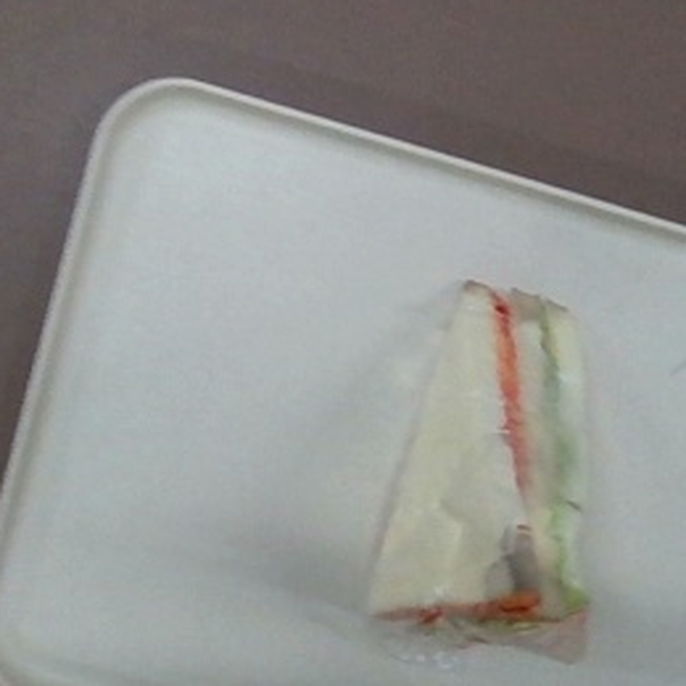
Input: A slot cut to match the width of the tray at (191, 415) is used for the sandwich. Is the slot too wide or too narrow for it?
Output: too wide
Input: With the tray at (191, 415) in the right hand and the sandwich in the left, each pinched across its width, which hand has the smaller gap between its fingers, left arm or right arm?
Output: left arm
